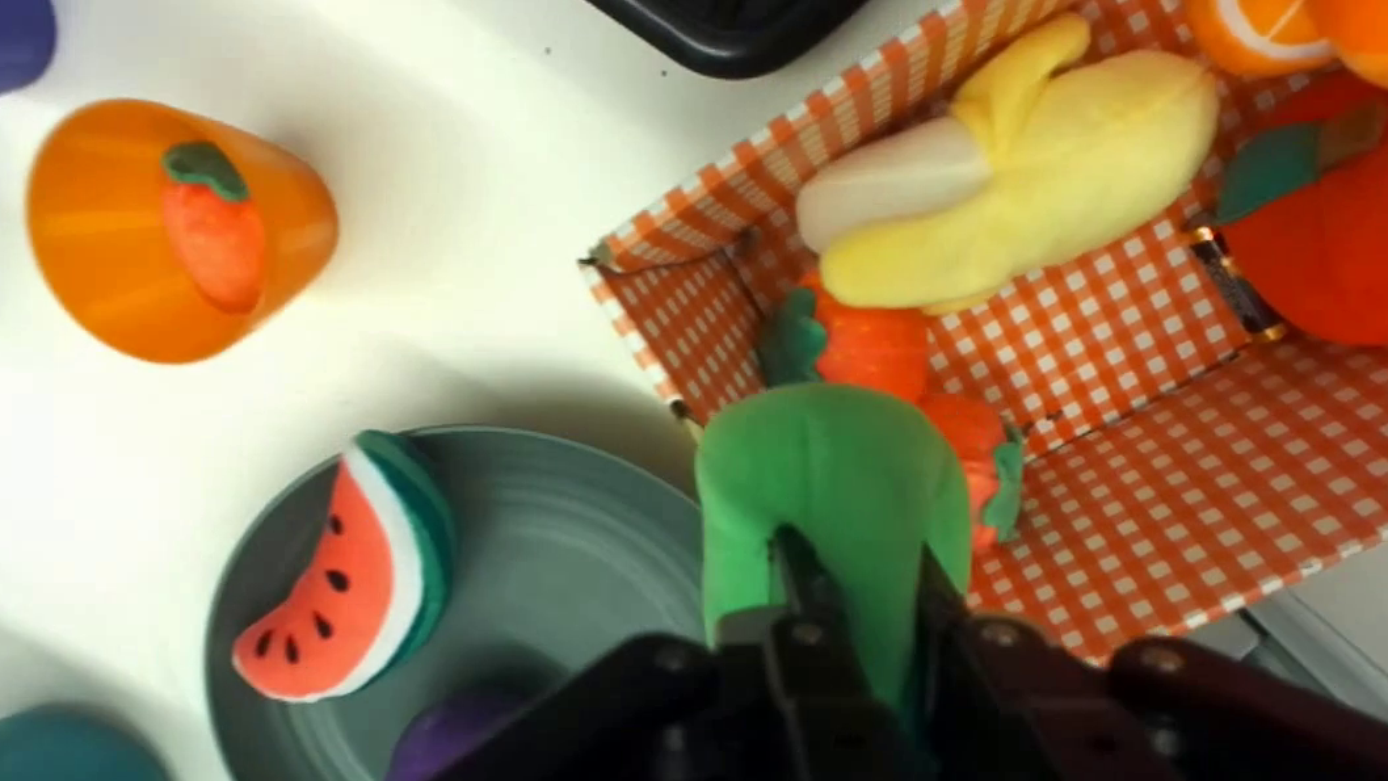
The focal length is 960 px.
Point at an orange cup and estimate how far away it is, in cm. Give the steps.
Position in the image: (117, 278)
Edges: (126, 353), (216, 122)
Size in the image = √((216 − 126)² + (353 − 122)²) = 248 px
Physical size ≈ 7.8 cm
Depth = focal length × physical size / size in the image = 960 × 7.8 / 248 = 30.2 cm
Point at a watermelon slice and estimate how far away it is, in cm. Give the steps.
Position in the image: (356, 616)
Edges: (314, 556), (435, 625)
Size in the image = √((435 − 314)² + (625 − 556)²) = 139 px
Physical size ≈ 5.0 cm
Depth = focal length × physical size / size in the image = 960 × 5.0 / 139 = 34.5 cm
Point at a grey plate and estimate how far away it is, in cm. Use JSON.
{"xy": [577, 574], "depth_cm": 38.8}
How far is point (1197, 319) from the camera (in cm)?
32.9
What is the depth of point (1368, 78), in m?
0.248
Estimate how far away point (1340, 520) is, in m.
0.261
